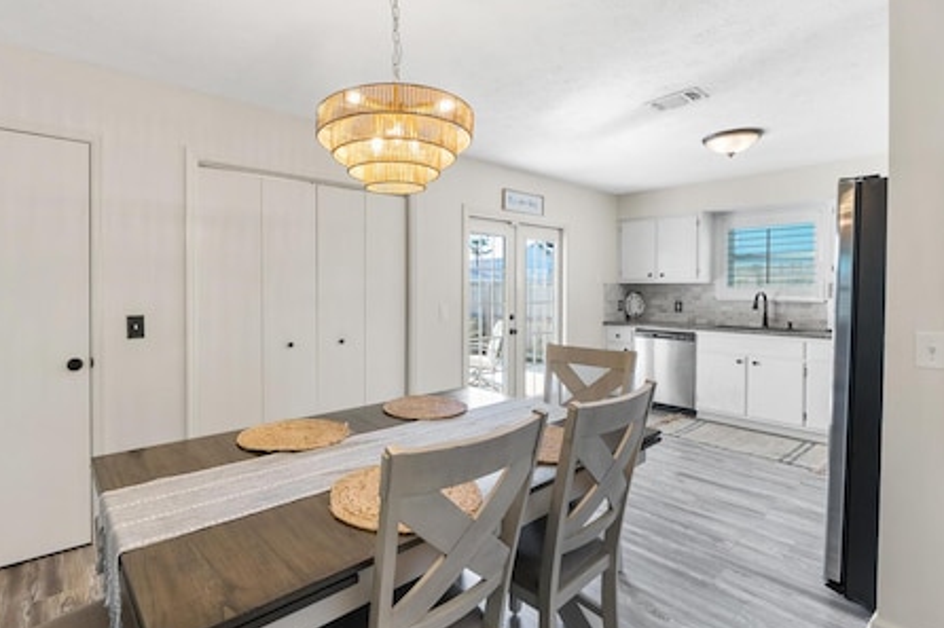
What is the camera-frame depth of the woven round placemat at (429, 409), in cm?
218.3
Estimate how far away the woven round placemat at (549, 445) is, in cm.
170.2
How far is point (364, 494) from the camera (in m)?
1.271
